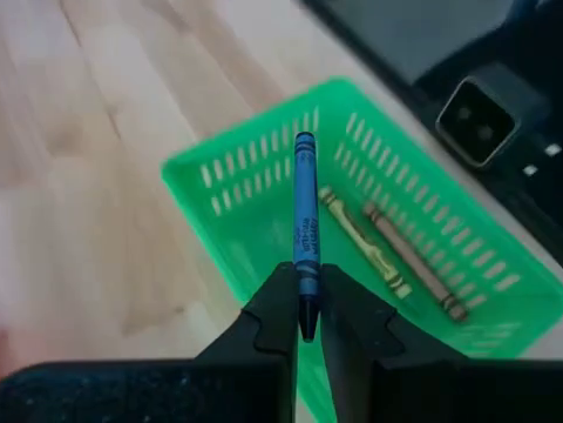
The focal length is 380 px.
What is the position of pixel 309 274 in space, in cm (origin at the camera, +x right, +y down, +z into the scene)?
(0.7, 1.6, 9.7)

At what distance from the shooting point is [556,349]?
0.642ft

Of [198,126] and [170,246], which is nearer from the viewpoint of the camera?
[170,246]

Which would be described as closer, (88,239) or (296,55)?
(88,239)

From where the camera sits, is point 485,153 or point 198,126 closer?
point 485,153

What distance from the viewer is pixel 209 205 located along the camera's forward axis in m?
0.205

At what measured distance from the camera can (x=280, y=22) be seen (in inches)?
12.42

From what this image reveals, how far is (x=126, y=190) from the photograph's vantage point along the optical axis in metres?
0.232

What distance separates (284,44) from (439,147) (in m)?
0.145

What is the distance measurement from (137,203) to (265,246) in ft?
0.271

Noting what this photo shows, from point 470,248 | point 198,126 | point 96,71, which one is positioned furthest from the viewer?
point 96,71

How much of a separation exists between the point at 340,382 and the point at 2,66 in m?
0.335

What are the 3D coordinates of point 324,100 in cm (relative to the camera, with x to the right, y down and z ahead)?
(2.3, -6.0, 20.6)

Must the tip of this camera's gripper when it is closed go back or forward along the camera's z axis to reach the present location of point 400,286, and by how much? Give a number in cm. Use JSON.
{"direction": "forward", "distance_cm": 8.8}

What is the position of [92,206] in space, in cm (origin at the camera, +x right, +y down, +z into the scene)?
(-11.4, -0.3, 22.6)

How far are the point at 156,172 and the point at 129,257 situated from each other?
2.31 inches

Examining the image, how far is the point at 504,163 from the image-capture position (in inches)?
8.87

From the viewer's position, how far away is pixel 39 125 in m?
0.255

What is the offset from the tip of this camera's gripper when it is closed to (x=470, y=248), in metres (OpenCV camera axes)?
(0.081, -0.003, 0.069)

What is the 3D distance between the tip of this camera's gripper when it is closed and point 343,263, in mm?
104

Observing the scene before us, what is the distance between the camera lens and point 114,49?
0.962ft

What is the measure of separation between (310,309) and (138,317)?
0.136m

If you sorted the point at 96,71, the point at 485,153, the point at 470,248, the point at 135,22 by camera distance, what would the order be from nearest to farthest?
the point at 470,248 < the point at 485,153 < the point at 96,71 < the point at 135,22

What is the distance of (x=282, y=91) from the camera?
277 mm

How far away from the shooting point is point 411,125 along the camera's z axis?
0.873ft

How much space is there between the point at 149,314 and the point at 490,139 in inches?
8.41

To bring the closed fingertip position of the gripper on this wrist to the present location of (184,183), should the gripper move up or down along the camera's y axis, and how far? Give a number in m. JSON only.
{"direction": "up", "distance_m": 0.033}
